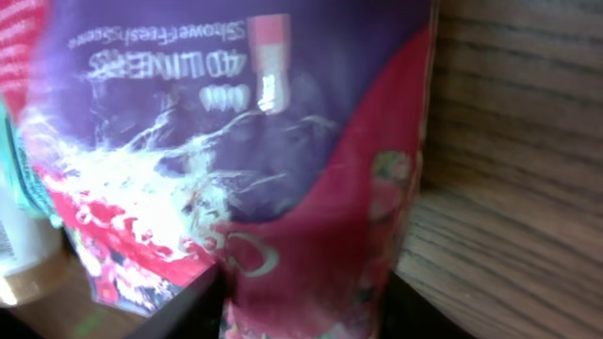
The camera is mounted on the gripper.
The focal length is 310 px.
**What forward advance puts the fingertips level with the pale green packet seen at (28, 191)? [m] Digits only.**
0.054

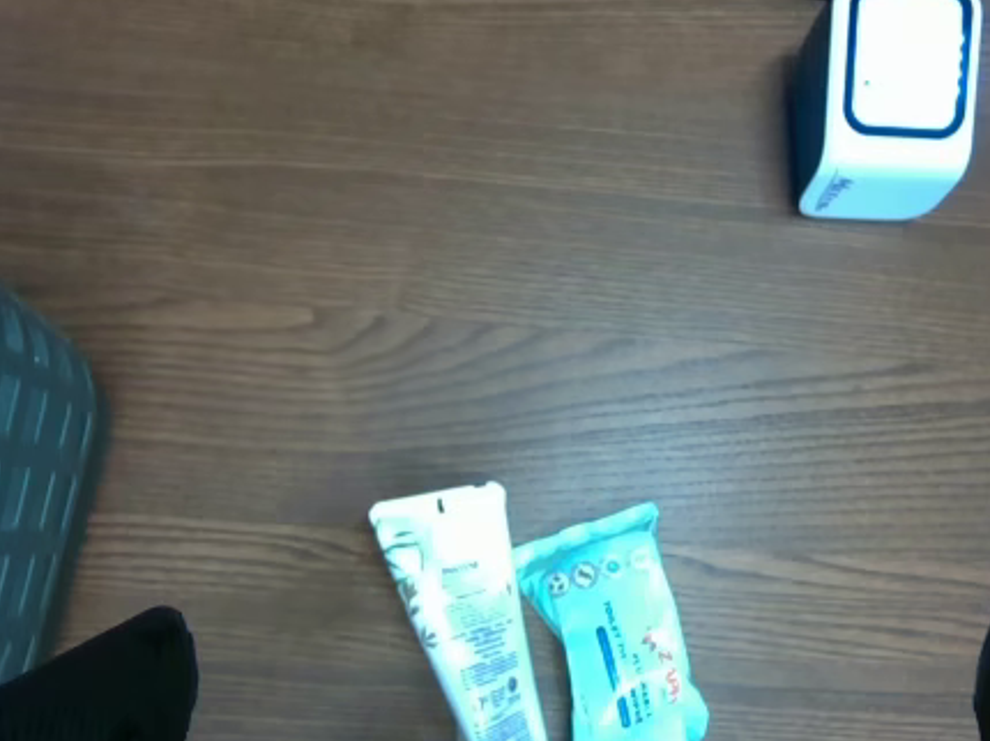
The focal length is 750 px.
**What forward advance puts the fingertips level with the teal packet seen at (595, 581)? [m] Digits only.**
0.234

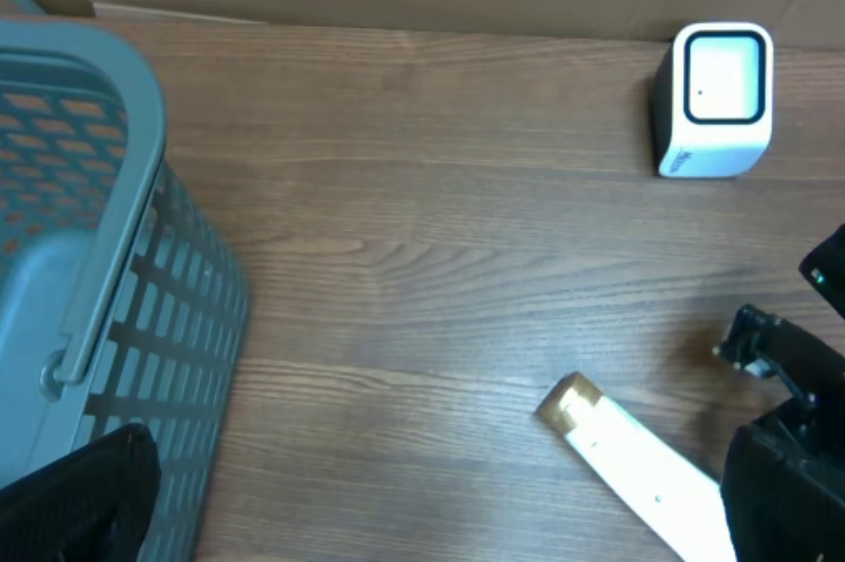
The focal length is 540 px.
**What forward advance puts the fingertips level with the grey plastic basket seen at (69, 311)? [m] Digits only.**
0.130

